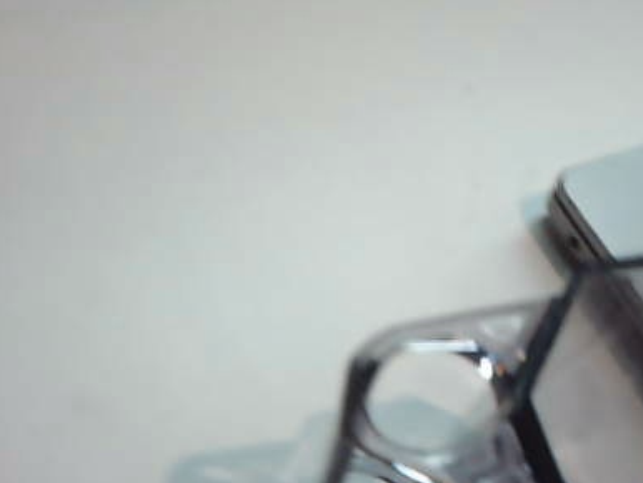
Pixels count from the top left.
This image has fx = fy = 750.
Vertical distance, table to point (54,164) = 0.0 cm
